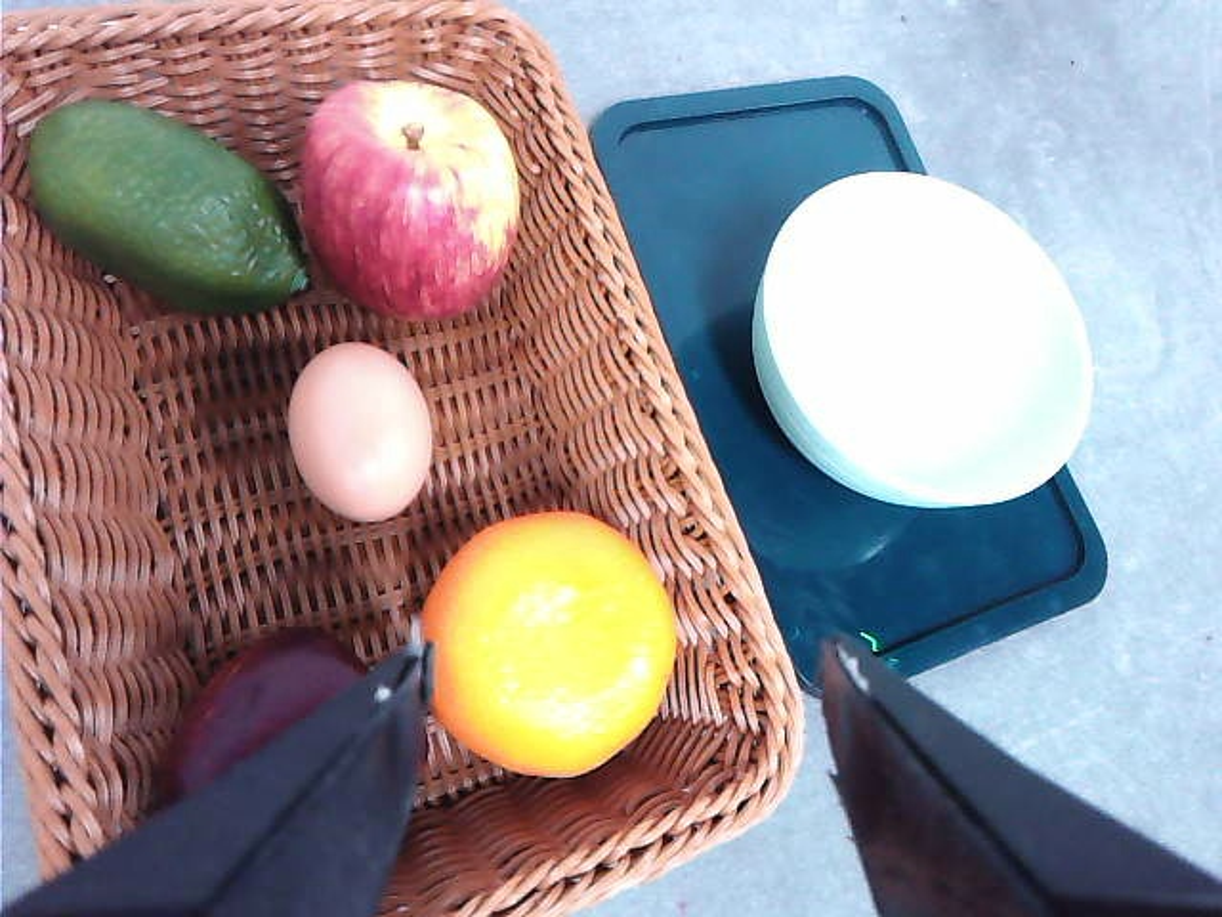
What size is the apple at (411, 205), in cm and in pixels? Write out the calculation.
Physical size: about 7.6 cm
Edge pixels: (411, 83), (411, 318)
Apparent size = 318 - 83 = 235 px
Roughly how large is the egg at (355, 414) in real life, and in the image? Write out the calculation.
Physical size: about 5.9 cm
Edge pixels: (338, 344), (382, 520)
Apparent size = sqrt((382 - 338)^2 + (520 - 344)^2) = 181 px
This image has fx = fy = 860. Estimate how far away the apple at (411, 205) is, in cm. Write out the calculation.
Distance = focal length * physical size / apparent size = 860 * 7.6 / 235 = 27.8 cm
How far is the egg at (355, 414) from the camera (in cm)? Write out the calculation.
Distance = focal length * physical size / apparent size = 860 * 5.9 / 181 = 28.0 cm
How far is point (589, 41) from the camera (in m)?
0.405
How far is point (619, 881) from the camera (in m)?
0.234
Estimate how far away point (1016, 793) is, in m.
0.084
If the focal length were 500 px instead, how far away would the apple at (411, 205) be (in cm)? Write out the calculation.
Distance = focal length * physical size / apparent size = 500 * 7.6 / 235 = 16.2 cm
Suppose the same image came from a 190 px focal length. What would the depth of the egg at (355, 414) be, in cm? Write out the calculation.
Distance = focal length * physical size / apparent size = 190 * 5.9 / 181 = 6.2 cm
